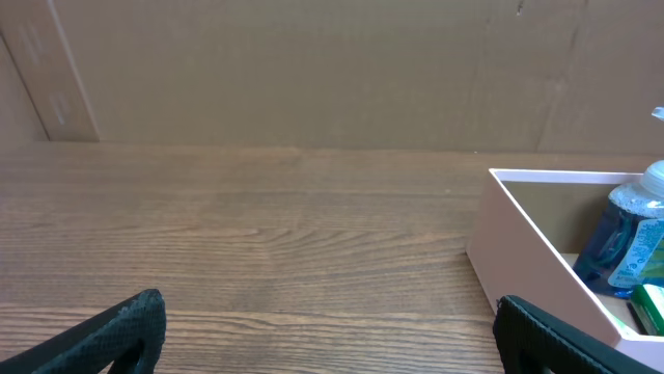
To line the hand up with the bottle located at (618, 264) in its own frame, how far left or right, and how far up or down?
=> right: 255 millimeters; down: 120 millimeters
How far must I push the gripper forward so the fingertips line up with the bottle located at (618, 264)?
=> 168 millimeters
